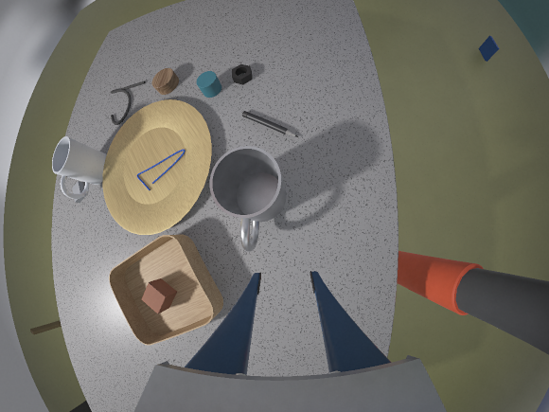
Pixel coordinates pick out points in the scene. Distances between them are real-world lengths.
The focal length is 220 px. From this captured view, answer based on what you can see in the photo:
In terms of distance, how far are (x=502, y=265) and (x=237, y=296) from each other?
197.6 centimetres

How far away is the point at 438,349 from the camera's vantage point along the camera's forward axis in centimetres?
102.4

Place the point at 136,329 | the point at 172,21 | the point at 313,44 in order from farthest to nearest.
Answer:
the point at 172,21
the point at 313,44
the point at 136,329

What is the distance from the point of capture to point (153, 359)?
0.997ft

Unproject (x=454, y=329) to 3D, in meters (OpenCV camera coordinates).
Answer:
(1.260, 0.881, 1.027)

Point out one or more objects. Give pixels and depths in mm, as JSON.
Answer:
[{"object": "nut", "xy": [240, 71], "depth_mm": 338}, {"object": "plate", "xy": [148, 150], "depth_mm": 342}, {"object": "pen", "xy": [268, 123], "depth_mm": 317}, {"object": "cube", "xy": [159, 295], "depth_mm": 276}, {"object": "mug", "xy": [248, 189], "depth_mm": 314}, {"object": "cylinder", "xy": [209, 83], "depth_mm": 311}]

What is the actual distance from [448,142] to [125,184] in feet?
5.745

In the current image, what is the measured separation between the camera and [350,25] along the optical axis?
33.8 centimetres

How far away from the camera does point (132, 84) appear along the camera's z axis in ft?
1.203

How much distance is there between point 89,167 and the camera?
11.95 inches

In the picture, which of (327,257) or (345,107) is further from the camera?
(345,107)

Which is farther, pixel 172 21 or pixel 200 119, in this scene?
pixel 172 21

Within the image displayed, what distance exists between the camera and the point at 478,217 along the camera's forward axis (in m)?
1.096

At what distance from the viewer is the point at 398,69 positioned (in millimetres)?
1270

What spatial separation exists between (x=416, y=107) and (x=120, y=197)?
5.557 feet

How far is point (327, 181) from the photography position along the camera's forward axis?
308mm

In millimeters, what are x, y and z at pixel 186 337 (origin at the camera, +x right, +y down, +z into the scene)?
(-145, 217, 303)

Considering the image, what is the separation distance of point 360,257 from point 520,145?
93.60 inches
